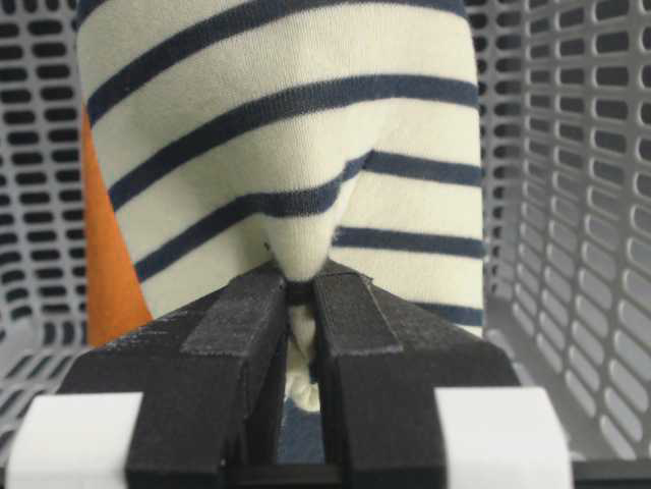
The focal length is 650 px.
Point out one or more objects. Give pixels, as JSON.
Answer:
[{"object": "striped fabric", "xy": [285, 132]}]

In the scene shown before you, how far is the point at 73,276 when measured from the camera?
52.5cm

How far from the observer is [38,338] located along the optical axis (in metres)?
0.539

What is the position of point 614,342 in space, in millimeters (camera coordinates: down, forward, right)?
(58, 367, 171)

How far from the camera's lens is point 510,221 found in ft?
1.676

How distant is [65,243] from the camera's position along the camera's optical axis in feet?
1.691

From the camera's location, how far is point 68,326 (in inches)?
21.58

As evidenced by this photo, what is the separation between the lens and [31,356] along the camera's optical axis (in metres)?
0.532

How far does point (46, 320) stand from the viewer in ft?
1.770

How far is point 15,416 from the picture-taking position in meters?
0.462
